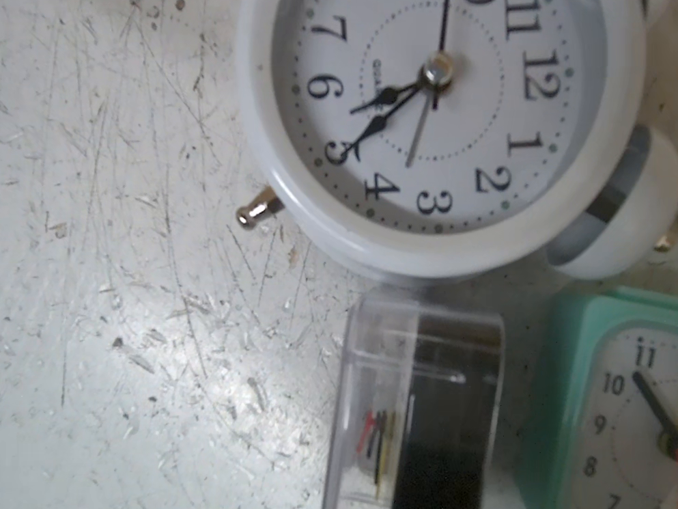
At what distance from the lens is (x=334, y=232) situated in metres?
0.101

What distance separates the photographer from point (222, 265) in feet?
0.475

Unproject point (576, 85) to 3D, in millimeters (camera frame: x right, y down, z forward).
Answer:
(51, -33, 98)

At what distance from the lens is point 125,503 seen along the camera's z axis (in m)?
0.145

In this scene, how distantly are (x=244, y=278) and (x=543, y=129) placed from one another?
0.091 meters

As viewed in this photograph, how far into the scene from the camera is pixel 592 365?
0.107 metres

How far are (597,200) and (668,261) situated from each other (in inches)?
2.01

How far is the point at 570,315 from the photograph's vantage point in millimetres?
115

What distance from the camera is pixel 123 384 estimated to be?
147 millimetres

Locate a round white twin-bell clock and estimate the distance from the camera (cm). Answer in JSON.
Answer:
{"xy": [440, 76], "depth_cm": 9.7}

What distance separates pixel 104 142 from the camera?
151 millimetres

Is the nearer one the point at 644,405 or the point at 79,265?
the point at 644,405

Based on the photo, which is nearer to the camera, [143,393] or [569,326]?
[569,326]

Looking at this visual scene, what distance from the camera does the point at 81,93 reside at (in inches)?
6.01

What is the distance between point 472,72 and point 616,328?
6.5 centimetres

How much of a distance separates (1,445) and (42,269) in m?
0.056

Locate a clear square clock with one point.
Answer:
[405, 481]

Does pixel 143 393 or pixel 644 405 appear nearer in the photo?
pixel 644 405

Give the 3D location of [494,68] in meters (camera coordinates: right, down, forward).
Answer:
(0.034, -0.037, 0.100)
